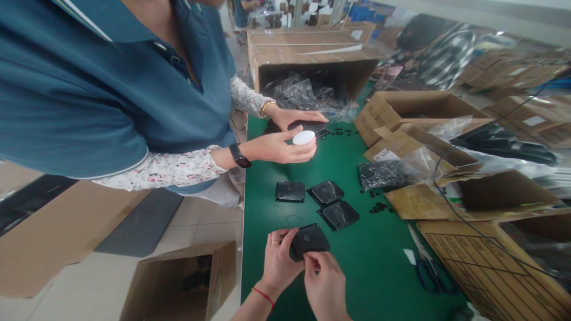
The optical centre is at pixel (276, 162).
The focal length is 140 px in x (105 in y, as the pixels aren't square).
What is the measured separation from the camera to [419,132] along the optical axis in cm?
45.4

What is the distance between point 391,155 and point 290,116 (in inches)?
15.25

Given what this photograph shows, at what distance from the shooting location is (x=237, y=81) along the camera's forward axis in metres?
0.42

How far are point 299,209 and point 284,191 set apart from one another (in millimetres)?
89

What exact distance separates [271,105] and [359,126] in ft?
1.61

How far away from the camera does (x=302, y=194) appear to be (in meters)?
0.45

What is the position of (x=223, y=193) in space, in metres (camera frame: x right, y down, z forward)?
(-0.261, 0.203, 0.694)

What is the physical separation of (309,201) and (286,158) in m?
0.30

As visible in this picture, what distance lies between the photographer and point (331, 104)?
0.77m

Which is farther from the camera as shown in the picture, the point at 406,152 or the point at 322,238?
the point at 406,152

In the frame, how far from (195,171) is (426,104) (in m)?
0.93

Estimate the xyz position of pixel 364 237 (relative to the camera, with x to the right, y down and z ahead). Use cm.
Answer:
(25.4, 28.8, 40.9)

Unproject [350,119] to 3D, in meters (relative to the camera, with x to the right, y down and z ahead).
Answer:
(0.387, -0.299, 0.737)

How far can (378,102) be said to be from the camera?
1.776ft

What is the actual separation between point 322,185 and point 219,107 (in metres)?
0.41

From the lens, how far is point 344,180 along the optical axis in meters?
0.52

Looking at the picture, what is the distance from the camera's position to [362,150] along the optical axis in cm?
61.2

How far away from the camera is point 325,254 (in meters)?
0.32

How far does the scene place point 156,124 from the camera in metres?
0.21
